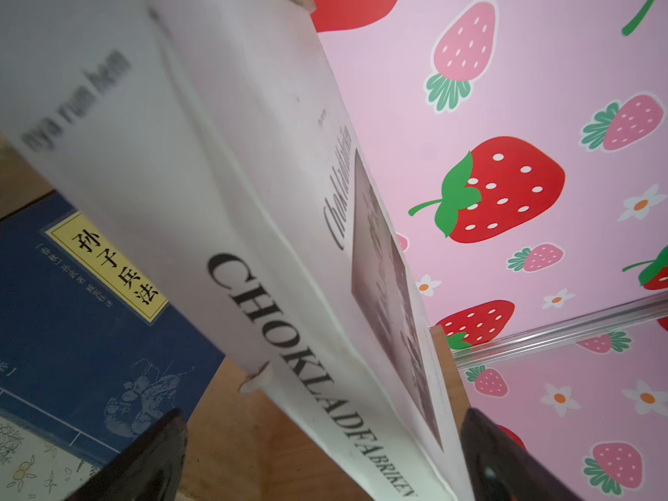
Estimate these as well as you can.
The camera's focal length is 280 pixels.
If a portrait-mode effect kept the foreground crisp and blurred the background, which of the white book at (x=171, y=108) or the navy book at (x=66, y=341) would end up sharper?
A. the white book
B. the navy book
A
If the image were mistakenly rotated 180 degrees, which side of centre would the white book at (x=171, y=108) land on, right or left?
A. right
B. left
A
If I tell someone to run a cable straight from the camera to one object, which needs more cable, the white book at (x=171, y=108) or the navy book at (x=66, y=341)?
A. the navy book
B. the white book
A
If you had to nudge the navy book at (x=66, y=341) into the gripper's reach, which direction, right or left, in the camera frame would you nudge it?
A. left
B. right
B
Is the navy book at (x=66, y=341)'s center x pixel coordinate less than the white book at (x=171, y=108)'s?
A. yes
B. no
A
